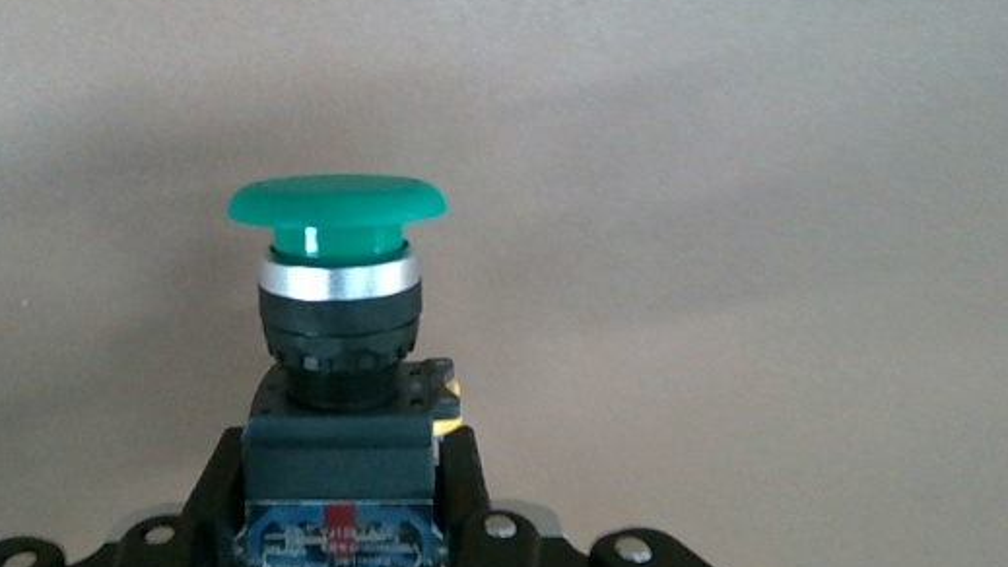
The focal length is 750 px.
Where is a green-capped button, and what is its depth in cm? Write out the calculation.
Location: (325, 218)
Endpoints: (235, 220), (420, 220)
Size in pixels = 420 - 235 = 185 px
Actual size ≈ 3.4 cm
Depth = focal length * actual size / size in pixels = 750 * 3.4 / 185 = 13.8 cm
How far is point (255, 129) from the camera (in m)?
0.237
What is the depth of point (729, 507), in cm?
26.7
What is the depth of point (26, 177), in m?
0.239
